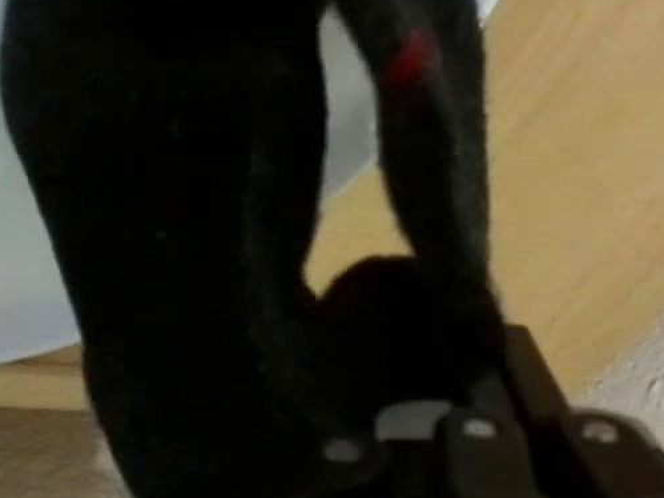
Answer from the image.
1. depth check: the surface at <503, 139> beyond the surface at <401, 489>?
yes
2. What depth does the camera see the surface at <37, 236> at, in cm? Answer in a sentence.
Looking through the camera, the surface at <37, 236> is about 25.9 cm away.
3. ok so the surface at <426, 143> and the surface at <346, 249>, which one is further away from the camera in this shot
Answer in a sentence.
Comparing the surface at <346, 249> and the surface at <426, 143>, the more distant object is the surface at <346, 249>.
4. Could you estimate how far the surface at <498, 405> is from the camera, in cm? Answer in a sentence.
The surface at <498, 405> lies at roughly 13.7 cm from the camera.
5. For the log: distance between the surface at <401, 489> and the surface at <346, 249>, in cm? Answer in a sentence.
The real-world distance between the surface at <401, 489> and the surface at <346, 249> is approximately 23.6 cm.
